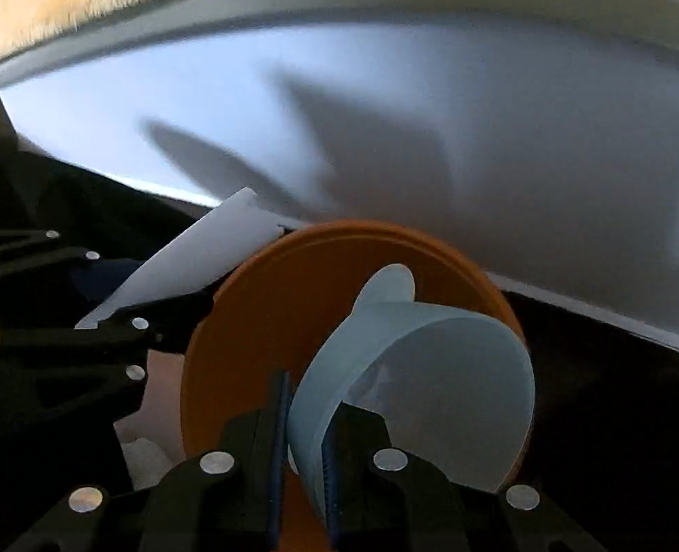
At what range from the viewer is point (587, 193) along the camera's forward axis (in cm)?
20.7

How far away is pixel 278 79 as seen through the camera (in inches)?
9.13

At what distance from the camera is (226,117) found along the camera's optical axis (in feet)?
1.02

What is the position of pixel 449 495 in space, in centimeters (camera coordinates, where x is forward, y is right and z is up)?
(6.9, 2.1, -4.0)

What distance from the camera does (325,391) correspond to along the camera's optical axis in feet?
0.33

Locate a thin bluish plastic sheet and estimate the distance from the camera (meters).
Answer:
(432,385), 0.135 meters

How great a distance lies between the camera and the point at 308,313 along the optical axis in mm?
377

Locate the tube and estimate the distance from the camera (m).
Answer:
[191, 260], 0.188 m

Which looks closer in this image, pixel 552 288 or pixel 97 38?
pixel 97 38

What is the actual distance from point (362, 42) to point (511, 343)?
0.14 meters

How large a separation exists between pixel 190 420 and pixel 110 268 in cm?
15.1

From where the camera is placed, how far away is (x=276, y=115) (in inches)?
11.04

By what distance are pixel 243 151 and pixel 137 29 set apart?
185 millimetres

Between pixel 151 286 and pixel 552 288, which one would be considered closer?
pixel 151 286

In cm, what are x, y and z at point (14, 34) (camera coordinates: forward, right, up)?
(18.6, -21.2, 16.3)

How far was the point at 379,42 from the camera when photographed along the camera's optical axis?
0.17 meters

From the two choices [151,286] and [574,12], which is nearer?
[574,12]

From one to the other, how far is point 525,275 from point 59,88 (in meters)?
0.51

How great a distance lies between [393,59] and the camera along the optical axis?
0.583ft
